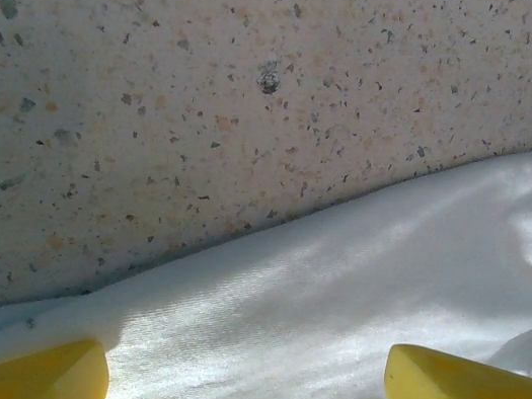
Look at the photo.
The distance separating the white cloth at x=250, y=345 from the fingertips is 44 mm.
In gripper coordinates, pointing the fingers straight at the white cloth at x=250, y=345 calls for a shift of 2 mm right and 28 mm down.
